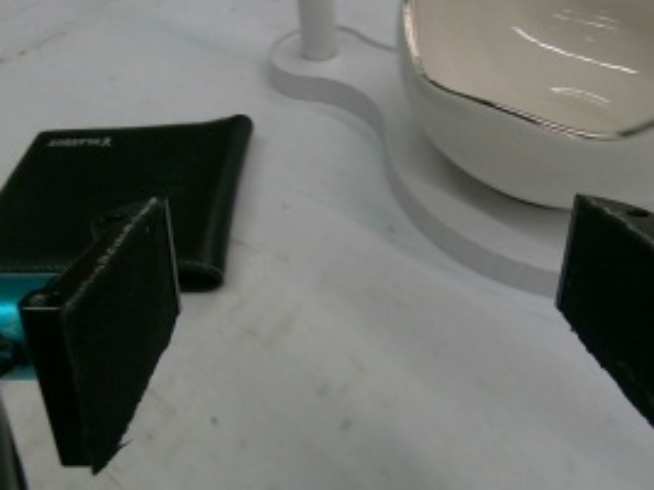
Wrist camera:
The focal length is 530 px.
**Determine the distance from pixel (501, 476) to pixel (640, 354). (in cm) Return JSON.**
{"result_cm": 9.0}

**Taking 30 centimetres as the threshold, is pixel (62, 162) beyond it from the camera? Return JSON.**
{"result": false}

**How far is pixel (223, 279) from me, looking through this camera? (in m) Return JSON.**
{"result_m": 0.207}

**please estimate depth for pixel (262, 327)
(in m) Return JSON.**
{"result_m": 0.201}

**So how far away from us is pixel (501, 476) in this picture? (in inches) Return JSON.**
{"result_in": 6.3}

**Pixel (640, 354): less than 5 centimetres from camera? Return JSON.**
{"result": false}

